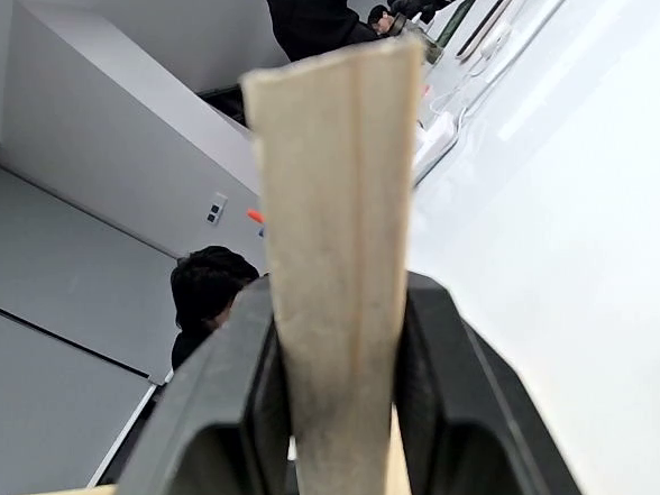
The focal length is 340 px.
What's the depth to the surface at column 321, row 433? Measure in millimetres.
Approximately 73 mm.
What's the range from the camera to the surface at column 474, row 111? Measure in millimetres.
Looks like 581 mm.
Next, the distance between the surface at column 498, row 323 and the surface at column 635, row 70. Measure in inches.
Somewhere around 9 in.
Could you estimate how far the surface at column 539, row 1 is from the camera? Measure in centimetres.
57 cm, roughly.
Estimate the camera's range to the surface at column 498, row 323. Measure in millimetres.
About 266 mm.
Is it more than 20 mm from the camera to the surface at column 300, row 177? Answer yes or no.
yes
